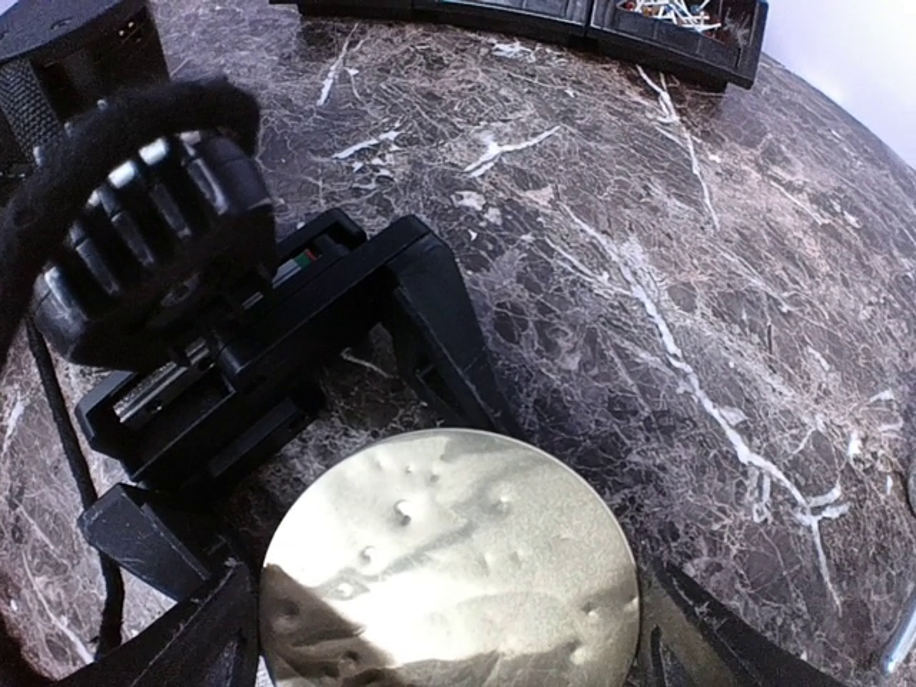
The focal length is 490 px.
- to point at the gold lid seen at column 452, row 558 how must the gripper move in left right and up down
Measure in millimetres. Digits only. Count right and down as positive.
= 1, -7
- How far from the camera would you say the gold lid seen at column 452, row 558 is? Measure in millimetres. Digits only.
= 94
